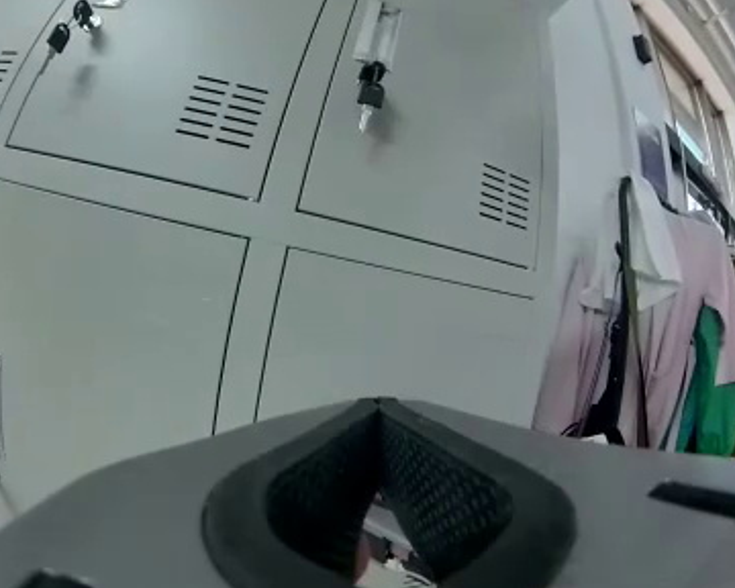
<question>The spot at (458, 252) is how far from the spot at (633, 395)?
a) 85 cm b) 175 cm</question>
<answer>a) 85 cm</answer>
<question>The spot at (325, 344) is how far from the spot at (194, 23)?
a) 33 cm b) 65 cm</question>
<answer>a) 33 cm</answer>
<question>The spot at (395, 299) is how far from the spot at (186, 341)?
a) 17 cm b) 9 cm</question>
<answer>a) 17 cm</answer>
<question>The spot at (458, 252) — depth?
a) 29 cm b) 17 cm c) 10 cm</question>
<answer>a) 29 cm</answer>
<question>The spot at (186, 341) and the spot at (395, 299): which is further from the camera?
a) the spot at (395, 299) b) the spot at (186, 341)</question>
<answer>a) the spot at (395, 299)</answer>
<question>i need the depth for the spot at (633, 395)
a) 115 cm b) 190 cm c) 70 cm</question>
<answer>c) 70 cm</answer>
